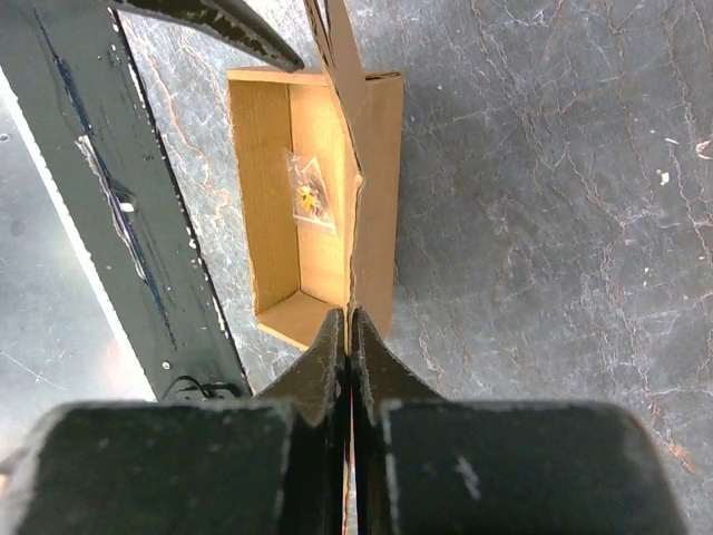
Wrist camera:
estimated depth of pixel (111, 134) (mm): 351
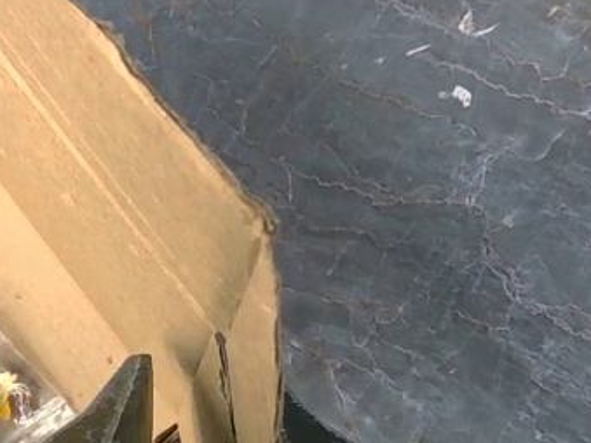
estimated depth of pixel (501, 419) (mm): 218
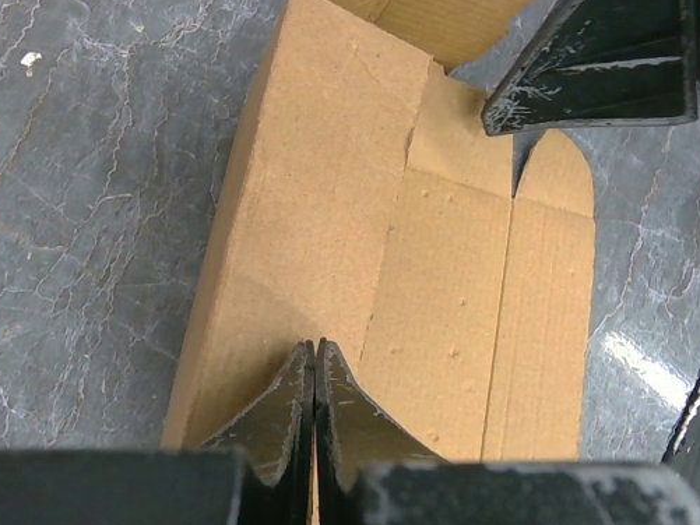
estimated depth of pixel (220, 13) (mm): 248
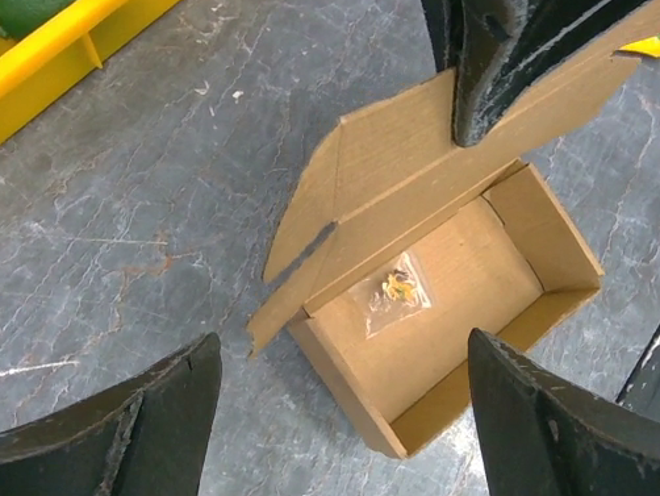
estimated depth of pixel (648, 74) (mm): 458
